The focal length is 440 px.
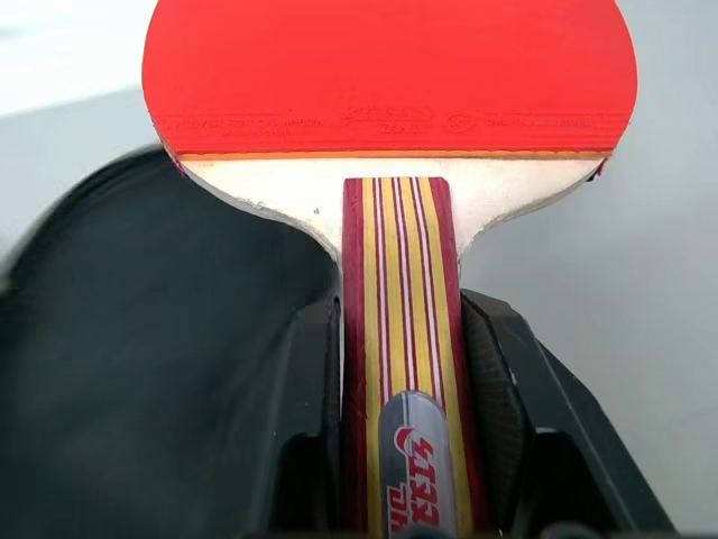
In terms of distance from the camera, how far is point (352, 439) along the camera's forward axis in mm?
74

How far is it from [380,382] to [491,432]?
2.0 centimetres

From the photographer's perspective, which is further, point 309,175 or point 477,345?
point 309,175

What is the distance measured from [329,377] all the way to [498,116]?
0.292ft

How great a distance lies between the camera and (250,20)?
4.94 inches

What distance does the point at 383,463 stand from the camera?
0.07 metres

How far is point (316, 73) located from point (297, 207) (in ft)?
0.13

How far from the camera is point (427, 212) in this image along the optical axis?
10.1 centimetres

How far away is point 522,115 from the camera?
0.12 metres

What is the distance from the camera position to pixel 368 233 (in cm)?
9.8

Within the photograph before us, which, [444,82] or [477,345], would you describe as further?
[444,82]

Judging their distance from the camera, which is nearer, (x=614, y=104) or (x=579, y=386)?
(x=579, y=386)

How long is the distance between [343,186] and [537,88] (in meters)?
0.06

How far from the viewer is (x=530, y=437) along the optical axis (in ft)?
0.19

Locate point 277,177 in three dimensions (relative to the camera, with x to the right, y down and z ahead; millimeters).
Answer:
(-20, -24, 115)

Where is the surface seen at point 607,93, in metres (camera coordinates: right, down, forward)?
(0.069, -0.048, 0.119)

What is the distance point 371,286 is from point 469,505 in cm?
4.2

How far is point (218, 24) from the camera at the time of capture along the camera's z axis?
12.5 cm

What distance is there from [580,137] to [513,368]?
8.1 cm

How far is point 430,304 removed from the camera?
0.282 ft

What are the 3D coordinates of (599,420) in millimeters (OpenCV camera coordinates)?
(34, 21, 61)
